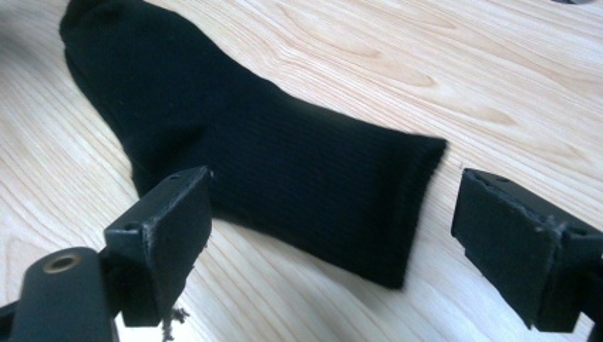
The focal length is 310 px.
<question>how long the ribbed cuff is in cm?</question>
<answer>Approximately 10.7 cm.</answer>
